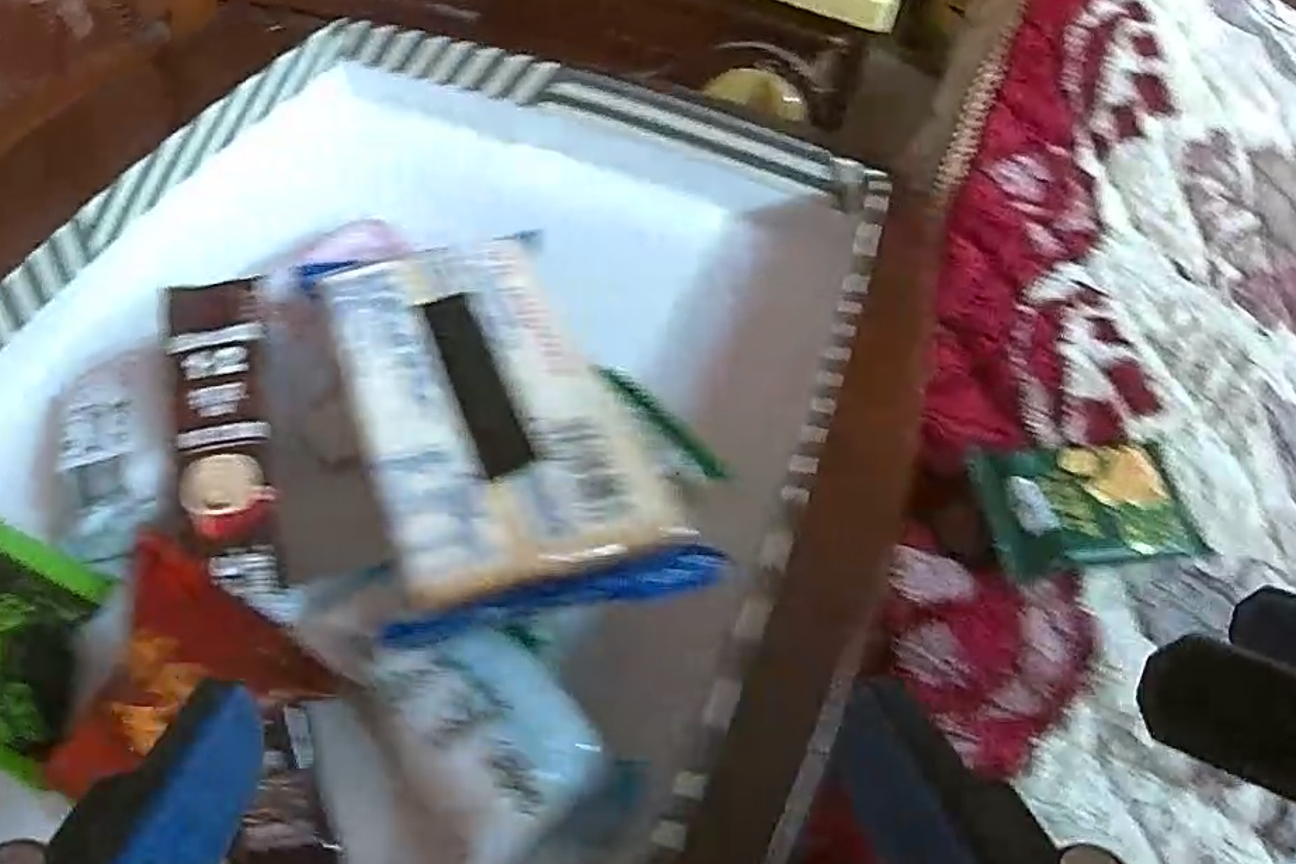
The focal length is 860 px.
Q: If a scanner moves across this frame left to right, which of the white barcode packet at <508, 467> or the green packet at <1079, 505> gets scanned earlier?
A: The white barcode packet
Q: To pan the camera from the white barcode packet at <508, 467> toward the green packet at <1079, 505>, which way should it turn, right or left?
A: Right
